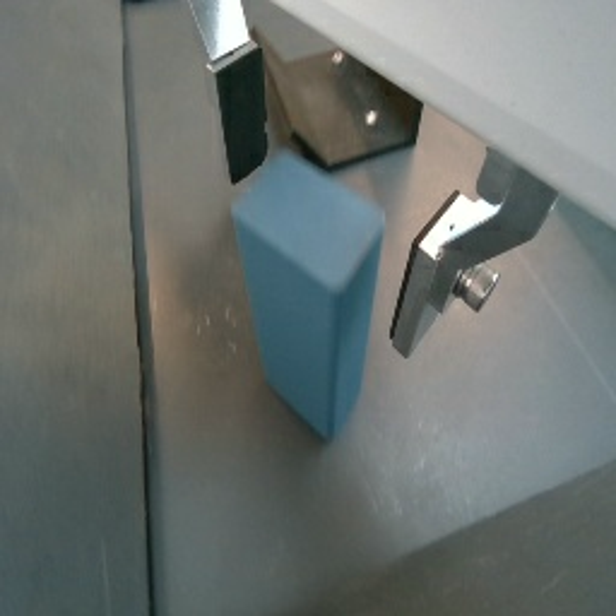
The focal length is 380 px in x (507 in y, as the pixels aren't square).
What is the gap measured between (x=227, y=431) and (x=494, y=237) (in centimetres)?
15.7

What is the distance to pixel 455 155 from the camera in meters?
0.297

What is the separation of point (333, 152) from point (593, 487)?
0.740ft

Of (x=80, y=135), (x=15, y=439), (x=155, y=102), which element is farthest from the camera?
(x=155, y=102)

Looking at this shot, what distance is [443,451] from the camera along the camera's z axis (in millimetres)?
196

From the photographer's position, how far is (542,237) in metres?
0.257

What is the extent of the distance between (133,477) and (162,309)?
0.088 m

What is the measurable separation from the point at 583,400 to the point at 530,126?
19.5 centimetres

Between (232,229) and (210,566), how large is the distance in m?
0.165

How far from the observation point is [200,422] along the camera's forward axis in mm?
209

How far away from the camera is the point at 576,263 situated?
0.245 metres

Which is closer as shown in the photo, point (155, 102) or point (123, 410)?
point (123, 410)

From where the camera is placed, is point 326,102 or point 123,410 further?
point 326,102

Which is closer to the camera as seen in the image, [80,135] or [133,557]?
[133,557]

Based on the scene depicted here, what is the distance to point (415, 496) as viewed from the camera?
0.187 meters

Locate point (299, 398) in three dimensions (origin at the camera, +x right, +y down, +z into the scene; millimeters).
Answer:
(-1, 35, 194)

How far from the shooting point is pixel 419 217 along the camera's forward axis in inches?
10.60

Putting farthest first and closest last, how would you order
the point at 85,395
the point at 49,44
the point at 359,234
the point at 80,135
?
1. the point at 49,44
2. the point at 80,135
3. the point at 85,395
4. the point at 359,234

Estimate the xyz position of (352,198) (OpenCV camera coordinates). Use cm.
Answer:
(1.9, -3.0, 13.7)

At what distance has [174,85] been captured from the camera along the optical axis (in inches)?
14.10

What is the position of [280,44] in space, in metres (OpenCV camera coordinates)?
(-0.021, -0.202, 0.382)

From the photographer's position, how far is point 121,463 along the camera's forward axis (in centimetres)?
18.2

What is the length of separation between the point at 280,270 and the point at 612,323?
21.6 cm
